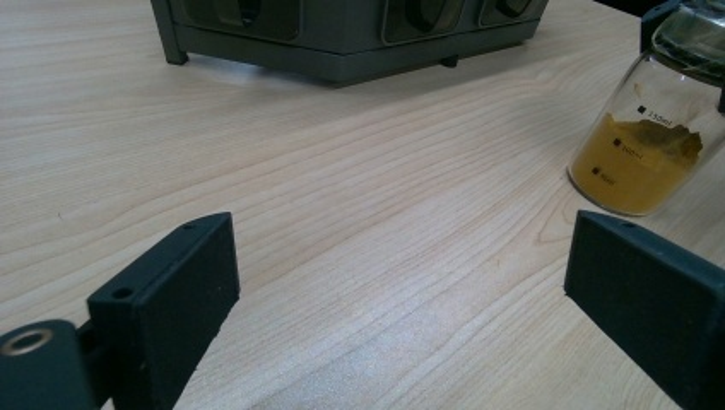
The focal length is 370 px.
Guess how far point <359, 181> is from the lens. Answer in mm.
The camera is 206 millimeters from point <359, 181>.
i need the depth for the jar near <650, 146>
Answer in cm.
I'd estimate 18.2 centimeters.
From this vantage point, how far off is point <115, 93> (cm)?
Estimated at 24.0 centimeters.
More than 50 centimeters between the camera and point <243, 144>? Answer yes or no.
no
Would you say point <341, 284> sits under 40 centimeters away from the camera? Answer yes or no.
yes
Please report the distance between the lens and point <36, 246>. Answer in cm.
Somewhere near 15.1 centimeters.
